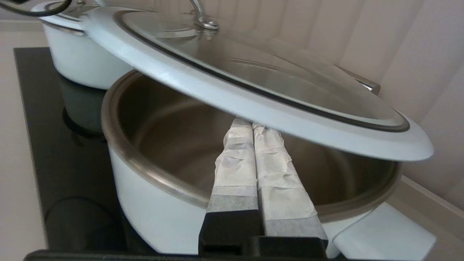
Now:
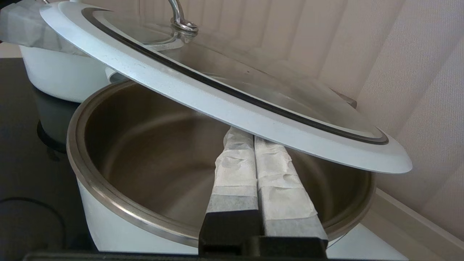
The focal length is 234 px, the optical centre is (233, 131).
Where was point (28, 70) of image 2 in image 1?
[54, 58]
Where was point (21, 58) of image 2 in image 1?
[47, 48]
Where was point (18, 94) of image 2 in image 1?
[45, 82]
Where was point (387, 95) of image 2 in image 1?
[412, 79]
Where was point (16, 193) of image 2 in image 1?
[52, 172]
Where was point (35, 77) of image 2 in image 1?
[61, 65]
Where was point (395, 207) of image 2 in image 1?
[418, 193]
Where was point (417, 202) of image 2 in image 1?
[441, 188]
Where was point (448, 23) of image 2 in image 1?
out of view
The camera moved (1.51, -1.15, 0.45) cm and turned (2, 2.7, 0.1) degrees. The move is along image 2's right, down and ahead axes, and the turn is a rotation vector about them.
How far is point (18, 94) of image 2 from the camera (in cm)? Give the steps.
Same point in image 1: (45, 82)
Lens distortion: small
Without the rotation = (45, 82) rotated by (-2, -2.7, -0.1) degrees = (27, 89)
Shift in x = 27 − 18 = 9 px, too small to triangulate
Estimated depth ≈ 45.7 cm
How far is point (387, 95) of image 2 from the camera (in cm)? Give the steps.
Same point in image 1: (412, 79)
Lens distortion: small
Without the rotation = (412, 79) rotated by (-2, -2.7, -0.1) degrees = (394, 89)
Shift in x = 394 − 387 = 7 px, too small to triangulate
Estimated depth ≈ 35.3 cm
